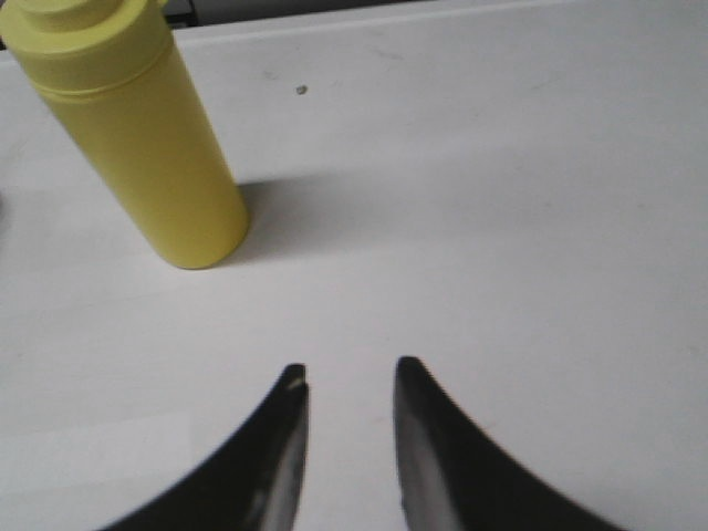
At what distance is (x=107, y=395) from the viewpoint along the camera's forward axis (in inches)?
11.87

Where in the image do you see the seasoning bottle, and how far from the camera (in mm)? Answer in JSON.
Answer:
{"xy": [138, 133], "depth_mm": 239}

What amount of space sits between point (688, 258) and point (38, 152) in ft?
1.444

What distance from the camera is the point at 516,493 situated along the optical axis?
0.230 feet

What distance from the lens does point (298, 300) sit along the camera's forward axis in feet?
1.065

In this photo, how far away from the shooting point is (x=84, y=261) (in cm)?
34.9

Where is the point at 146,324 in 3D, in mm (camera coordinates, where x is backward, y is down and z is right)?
(-323, 42, -120)

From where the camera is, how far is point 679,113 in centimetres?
38.3

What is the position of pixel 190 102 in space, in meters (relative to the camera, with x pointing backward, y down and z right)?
(-0.255, -0.070, -0.074)

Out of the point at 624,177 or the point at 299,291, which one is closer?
the point at 299,291

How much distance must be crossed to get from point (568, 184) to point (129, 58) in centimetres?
27.1

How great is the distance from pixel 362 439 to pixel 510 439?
0.245ft

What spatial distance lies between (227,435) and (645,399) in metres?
0.217

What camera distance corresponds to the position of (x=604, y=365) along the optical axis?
29.3 cm

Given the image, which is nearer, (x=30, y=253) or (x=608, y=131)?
(x=30, y=253)

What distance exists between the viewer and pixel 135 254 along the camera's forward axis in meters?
0.349

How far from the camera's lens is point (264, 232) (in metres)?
0.351

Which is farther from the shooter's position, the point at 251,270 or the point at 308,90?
the point at 308,90
